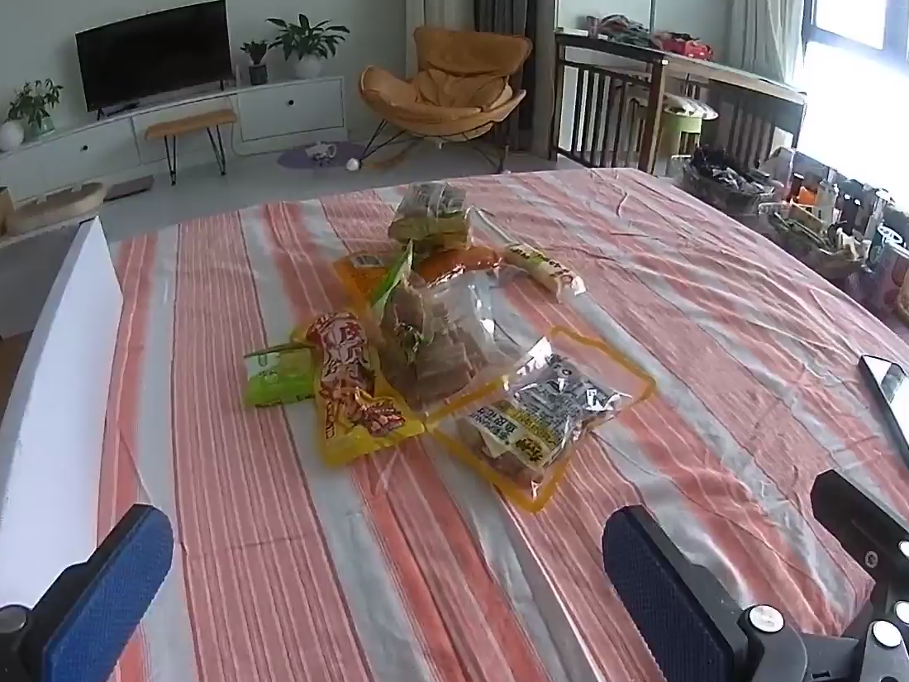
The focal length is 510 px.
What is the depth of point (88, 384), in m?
0.323
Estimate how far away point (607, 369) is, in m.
0.378
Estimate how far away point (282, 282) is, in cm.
49.6
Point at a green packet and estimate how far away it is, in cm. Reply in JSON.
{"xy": [278, 374], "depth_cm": 37.0}
